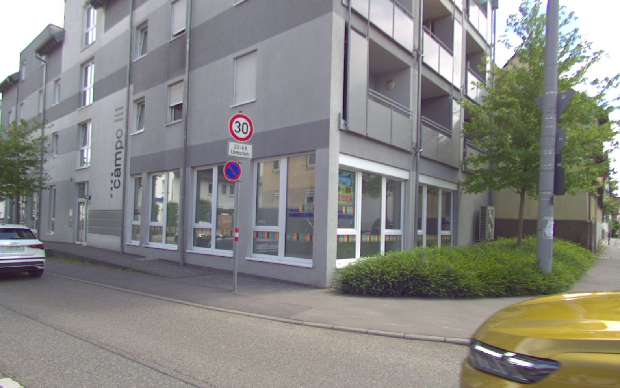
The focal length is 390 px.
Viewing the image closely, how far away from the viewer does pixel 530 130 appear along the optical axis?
12175 mm

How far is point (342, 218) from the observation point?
9513 millimetres

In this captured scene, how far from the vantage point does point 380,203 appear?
36.2 ft

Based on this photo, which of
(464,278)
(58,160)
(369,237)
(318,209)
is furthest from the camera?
(58,160)

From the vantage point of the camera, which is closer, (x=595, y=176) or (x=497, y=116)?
(x=595, y=176)

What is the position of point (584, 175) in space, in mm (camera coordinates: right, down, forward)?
(7200, -467, 10704)

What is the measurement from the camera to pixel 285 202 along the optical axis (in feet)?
32.0

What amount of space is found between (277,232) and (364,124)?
3362 millimetres

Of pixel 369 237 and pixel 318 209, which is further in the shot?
pixel 369 237

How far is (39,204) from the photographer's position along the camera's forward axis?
72.5 ft

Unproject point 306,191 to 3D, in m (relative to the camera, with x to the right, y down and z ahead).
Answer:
(-0.12, -0.06, 12.38)

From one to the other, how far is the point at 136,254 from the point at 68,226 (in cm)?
743

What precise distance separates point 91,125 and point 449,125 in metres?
15.5

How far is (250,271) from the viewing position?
33.4ft

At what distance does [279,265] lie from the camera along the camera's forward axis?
31.2 ft

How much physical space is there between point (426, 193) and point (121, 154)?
11814 mm

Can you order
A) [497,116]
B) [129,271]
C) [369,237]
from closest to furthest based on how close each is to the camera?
[369,237]
[129,271]
[497,116]

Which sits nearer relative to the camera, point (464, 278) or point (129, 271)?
point (464, 278)

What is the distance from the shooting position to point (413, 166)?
12.0 metres

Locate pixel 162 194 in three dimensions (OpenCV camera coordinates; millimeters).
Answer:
(-6166, 30, 16195)

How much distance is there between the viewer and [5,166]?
16994 millimetres

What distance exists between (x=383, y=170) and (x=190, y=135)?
621 centimetres

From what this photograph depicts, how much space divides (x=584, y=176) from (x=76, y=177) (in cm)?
2033
